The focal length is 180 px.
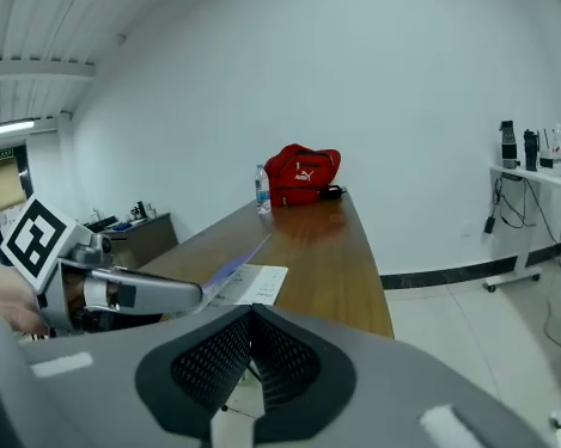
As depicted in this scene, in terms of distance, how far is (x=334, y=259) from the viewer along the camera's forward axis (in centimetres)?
34.7

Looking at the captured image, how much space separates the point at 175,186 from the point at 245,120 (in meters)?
0.823

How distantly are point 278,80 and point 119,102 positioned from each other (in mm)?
1708

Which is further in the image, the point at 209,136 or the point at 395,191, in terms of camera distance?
the point at 209,136

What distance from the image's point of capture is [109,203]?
1.728 meters

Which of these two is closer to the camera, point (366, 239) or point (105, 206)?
point (366, 239)

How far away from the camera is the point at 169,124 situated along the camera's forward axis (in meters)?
1.153

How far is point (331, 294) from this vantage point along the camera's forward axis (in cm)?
25.9

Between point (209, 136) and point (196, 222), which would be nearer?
point (209, 136)

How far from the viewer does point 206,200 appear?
1302 mm

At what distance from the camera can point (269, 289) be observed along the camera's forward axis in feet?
0.958

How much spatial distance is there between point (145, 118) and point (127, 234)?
1.032 meters

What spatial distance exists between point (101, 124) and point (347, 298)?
278.2 centimetres

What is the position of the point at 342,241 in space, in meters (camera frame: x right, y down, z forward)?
(0.143, 0.041, 0.411)

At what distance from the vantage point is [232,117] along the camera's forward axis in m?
1.027

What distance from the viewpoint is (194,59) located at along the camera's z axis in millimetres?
917

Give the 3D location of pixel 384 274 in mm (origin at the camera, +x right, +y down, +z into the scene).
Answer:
(695, 331, 1129)

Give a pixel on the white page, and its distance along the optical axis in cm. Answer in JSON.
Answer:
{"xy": [258, 282], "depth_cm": 31.6}

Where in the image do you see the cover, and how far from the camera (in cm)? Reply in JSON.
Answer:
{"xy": [233, 261], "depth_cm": 40.8}
